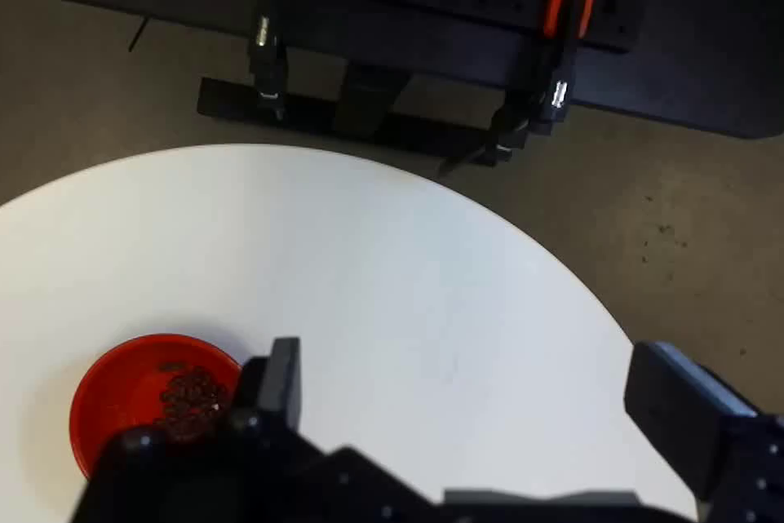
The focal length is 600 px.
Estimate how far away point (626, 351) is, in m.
0.58
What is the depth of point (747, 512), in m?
0.09
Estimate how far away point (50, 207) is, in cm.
54.3
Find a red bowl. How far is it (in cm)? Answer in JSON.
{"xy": [117, 405], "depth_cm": 53.0}
